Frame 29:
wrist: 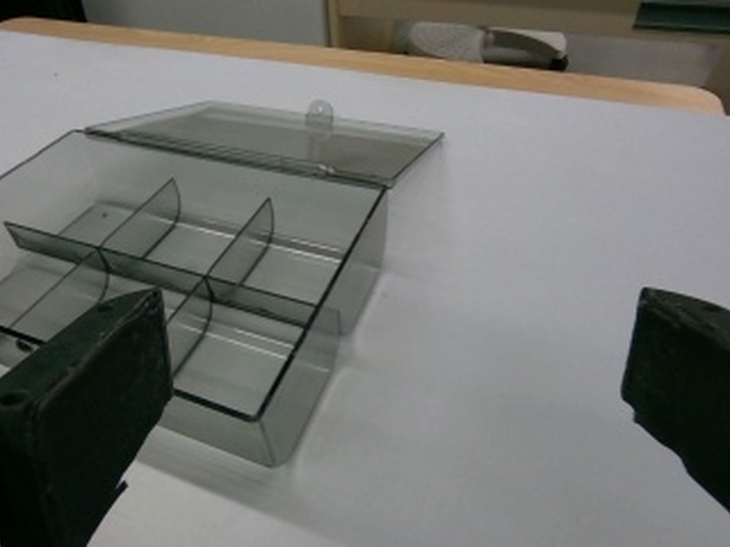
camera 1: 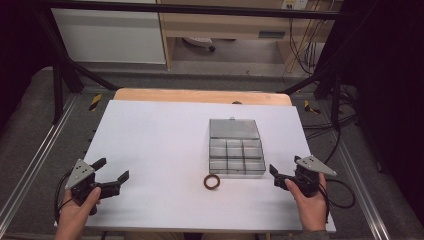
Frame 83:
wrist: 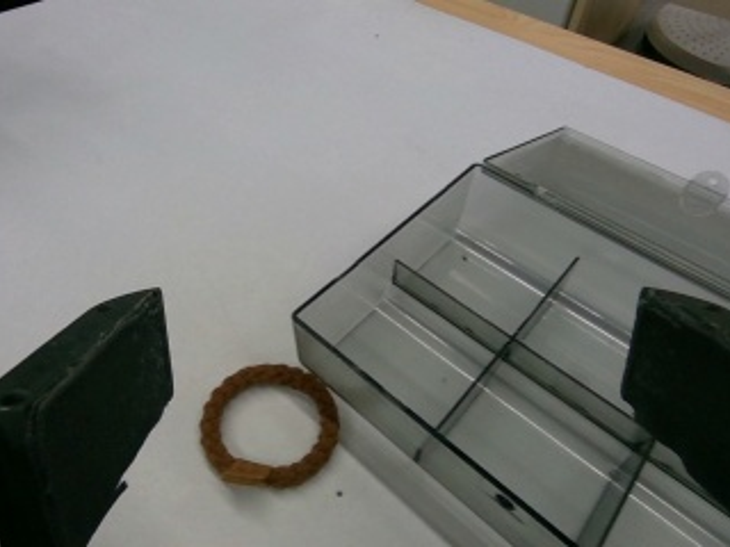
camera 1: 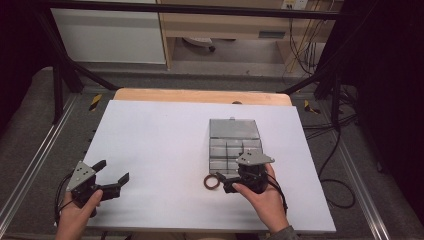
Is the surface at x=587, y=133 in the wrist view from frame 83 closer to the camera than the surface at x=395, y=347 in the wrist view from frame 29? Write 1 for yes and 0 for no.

0

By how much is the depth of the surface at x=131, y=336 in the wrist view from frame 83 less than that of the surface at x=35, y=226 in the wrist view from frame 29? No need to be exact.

7 inches

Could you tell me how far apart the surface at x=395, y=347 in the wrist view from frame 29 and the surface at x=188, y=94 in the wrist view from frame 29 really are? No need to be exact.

12 inches

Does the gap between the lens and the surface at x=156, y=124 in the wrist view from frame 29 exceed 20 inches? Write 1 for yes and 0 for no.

0

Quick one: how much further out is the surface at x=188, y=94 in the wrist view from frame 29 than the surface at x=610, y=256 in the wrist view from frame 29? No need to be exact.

6 inches

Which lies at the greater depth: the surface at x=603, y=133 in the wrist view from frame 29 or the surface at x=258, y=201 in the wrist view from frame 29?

The surface at x=603, y=133 in the wrist view from frame 29

